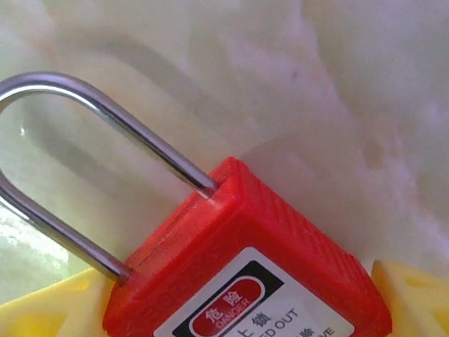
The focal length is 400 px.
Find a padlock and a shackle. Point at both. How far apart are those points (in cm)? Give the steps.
Padlock: at (238, 288), depth ≈ 7.4 cm
Shackle: at (11, 89), depth ≈ 7.5 cm
Difference in the image plane ≈ 5.7 cm
Depth difference = 7.5 − 7.4 = 0.1 cm
Total distance = √(difference in the image plane² + depth difference²) = √(5.7² + 0.1²) = 5.7 cm
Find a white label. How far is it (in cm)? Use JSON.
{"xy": [252, 323], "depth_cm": 7.7}
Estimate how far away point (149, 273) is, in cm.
7.5
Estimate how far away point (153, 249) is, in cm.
8.3
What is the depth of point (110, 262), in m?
0.08
